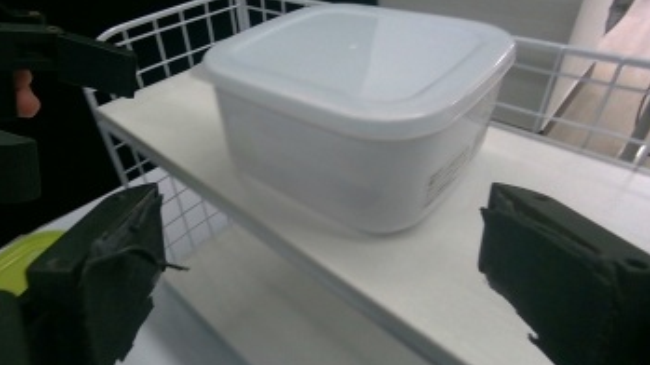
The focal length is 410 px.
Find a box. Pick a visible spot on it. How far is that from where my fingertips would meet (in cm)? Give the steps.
Where the fingertips would meet: pixel (320, 205), depth ≈ 11.2 cm
Box: pixel (360, 110), depth ≈ 14.2 cm
Forward = object depth − fingertip depth = 14.2 − 11.2 = 3.0 cm
Right of the fingertips ≈ 1.7 cm
Down from the fingertips ≈ -3.2 cm
Distance = √(forward² + right² + down²) = √(3.0² + 1.7² + (-3.2)²) = 4.7 cm
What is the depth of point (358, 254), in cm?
17.3
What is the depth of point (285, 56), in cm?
18.9
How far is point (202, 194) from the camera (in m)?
0.23
